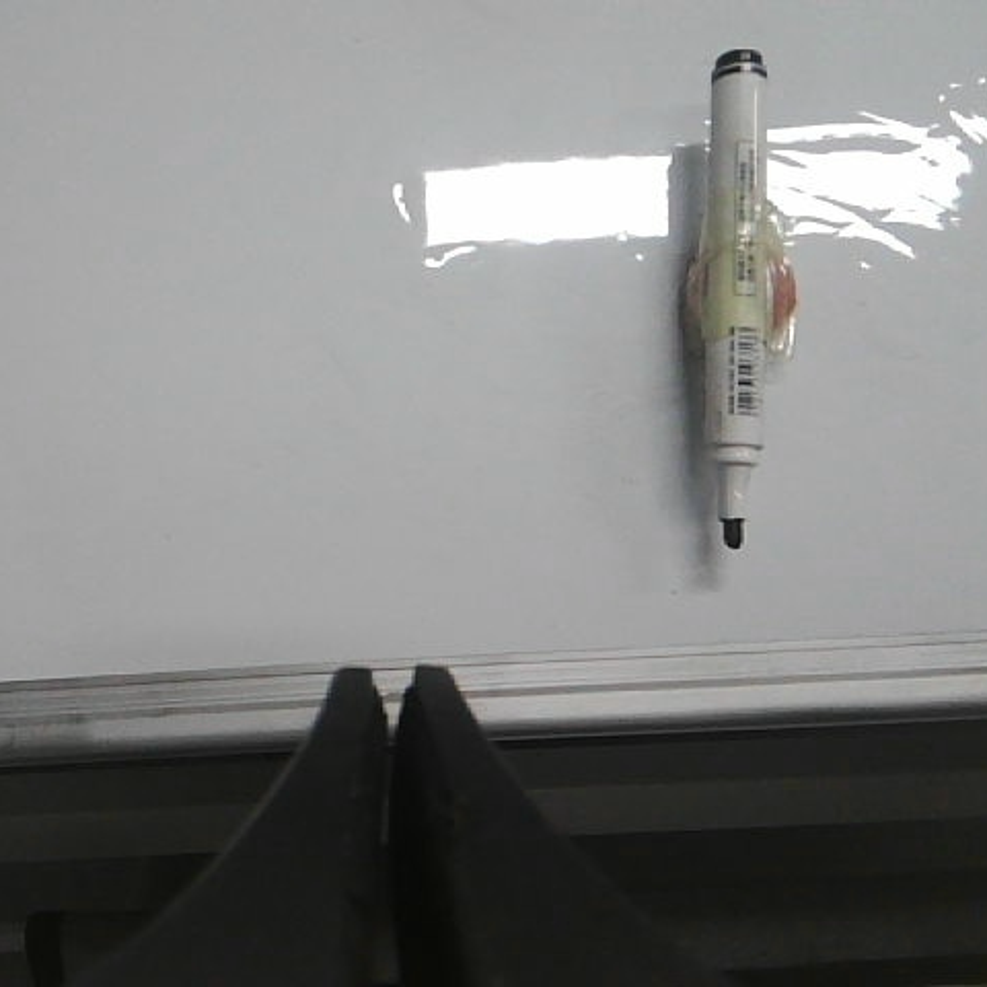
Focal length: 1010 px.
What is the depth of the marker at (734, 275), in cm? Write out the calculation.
Physical span ≈ 13.3 cm
Opposite edges: (730, 52), (740, 543)
Span in the image = sqrt((740 - 730)^2 + (543 - 52)^2) = 491 px
Depth = focal length * physical span / span in the image = 1010 * 13.3 / 491 = 27.4 cm
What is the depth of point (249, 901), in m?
0.07
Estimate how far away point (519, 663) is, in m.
0.26
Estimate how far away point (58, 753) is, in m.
0.25
